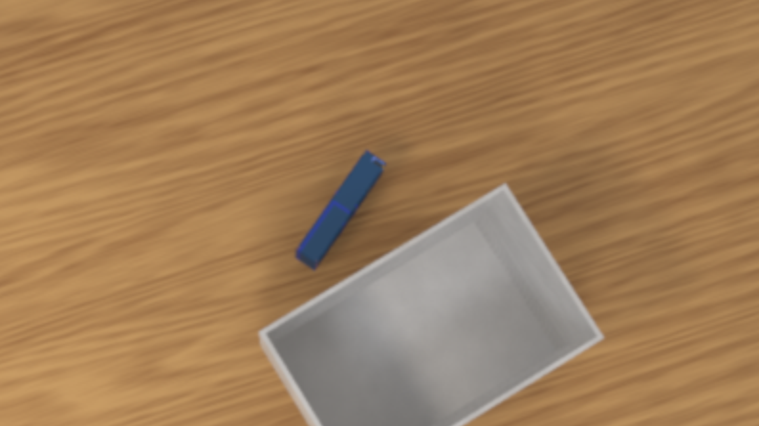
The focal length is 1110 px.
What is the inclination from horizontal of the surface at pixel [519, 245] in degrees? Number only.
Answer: 90
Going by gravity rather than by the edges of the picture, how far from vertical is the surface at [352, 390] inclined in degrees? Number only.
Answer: 90
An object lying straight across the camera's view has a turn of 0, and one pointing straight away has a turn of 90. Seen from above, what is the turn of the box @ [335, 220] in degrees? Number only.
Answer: 56
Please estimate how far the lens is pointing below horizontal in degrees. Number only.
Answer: 77
